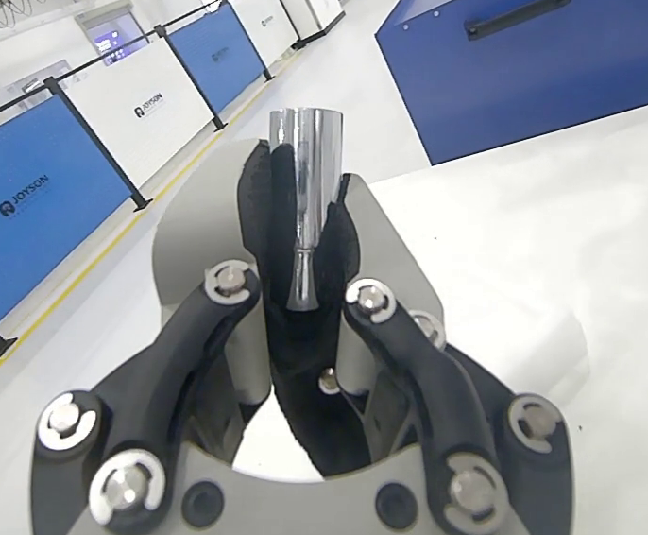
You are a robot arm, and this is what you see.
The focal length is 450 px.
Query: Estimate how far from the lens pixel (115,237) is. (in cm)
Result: Estimated at 336.9cm.
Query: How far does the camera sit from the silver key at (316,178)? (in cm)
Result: Somewhere near 11.3cm.
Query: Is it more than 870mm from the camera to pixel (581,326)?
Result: no
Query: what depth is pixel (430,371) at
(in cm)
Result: I'd estimate 8.1cm.
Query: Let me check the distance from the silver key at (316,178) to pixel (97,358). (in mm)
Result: It comes to 2231mm.
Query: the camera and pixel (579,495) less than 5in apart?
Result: no
